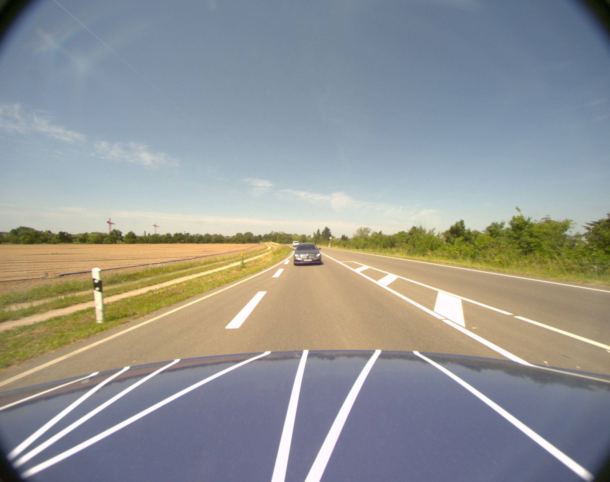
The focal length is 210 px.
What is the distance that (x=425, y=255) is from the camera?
21946 millimetres

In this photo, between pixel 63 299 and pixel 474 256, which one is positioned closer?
pixel 63 299

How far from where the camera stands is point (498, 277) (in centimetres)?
890

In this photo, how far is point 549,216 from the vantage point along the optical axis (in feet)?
182

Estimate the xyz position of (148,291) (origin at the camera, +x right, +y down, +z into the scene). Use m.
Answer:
(-6.55, 1.98, 8.88)

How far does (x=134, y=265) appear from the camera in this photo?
17706 millimetres

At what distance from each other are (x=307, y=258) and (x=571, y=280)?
11.7 meters

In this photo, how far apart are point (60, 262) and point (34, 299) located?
61.2ft

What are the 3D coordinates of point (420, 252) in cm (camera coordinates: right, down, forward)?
(1169, 98, 2191)

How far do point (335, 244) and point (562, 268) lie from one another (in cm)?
4814

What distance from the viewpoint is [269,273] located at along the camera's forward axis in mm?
11894

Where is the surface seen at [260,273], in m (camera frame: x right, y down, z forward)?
(-2.53, 1.68, 11.90)

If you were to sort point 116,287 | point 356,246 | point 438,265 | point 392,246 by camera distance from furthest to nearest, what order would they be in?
point 356,246, point 392,246, point 438,265, point 116,287

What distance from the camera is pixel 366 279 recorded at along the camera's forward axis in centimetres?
902

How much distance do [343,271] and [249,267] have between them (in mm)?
7168

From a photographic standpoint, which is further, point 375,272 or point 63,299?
point 375,272

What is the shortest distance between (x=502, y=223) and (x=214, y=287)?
3236cm

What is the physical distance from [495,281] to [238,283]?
32.9 ft

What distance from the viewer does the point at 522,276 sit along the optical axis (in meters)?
9.02

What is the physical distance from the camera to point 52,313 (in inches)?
239

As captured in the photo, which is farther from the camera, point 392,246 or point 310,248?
point 392,246

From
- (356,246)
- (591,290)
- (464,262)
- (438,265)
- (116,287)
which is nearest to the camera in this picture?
(591,290)

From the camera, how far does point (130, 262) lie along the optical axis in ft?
64.7
